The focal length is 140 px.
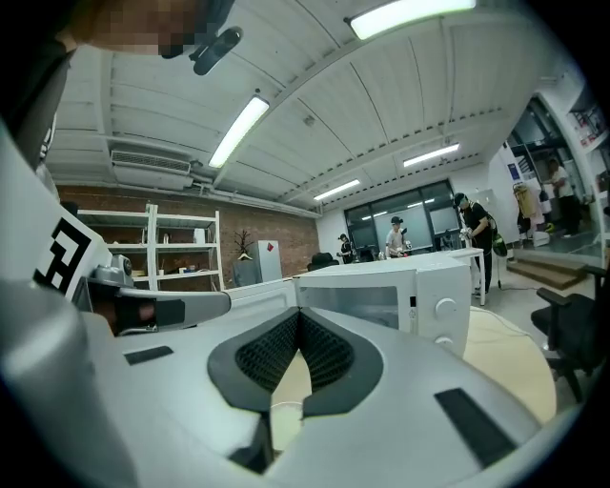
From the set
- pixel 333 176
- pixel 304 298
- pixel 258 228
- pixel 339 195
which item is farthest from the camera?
pixel 339 195

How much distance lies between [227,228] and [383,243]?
174.16 inches

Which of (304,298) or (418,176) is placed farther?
(418,176)

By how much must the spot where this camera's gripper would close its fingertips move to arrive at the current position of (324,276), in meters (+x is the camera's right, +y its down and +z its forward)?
(0.067, 0.052, 0.274)

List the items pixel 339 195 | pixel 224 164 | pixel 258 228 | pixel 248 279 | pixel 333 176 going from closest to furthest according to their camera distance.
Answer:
pixel 224 164 < pixel 248 279 < pixel 333 176 < pixel 258 228 < pixel 339 195

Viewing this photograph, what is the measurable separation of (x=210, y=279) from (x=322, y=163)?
3.217 m

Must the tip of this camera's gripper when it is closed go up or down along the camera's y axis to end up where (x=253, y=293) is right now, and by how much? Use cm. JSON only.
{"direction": "down", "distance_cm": 8.8}

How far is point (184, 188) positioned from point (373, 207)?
16.682 feet

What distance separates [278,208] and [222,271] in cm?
212.6

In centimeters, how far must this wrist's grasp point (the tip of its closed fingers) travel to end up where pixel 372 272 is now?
26.5

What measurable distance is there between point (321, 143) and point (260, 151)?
104.7 centimetres

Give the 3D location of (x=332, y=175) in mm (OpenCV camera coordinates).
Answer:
(669, -1390, 3043)

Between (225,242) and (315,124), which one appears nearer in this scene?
(315,124)

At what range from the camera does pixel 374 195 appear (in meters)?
4.241

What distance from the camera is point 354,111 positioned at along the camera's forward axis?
5.102ft

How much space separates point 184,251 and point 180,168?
4.452ft

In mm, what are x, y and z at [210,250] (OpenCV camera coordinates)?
(-1727, 228, 2448)

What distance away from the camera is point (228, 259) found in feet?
9.309

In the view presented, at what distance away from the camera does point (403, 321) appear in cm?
24.7

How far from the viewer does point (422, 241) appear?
3495 millimetres

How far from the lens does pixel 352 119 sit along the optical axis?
171.2cm

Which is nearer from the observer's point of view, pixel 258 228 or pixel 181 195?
pixel 181 195

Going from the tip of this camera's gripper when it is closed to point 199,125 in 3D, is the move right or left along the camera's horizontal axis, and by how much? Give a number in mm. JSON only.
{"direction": "left", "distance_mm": 1345}

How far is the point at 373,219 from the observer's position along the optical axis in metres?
4.441

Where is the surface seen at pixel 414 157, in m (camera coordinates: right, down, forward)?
(2.128, -1.529, 2.129)

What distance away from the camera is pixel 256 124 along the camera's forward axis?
4.526 feet

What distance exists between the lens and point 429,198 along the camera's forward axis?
3351 millimetres
